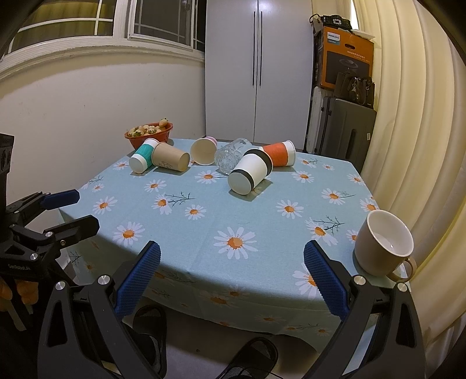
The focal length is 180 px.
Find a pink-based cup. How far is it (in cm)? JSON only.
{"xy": [203, 151], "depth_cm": 46.5}
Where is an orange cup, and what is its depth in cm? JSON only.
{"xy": [278, 154], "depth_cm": 43.9}
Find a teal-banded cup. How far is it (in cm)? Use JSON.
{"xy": [142, 156], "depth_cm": 42.5}
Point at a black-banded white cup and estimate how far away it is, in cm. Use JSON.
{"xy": [250, 170], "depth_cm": 34.8}
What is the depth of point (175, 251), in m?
0.250
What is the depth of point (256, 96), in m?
1.452
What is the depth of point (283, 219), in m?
0.310
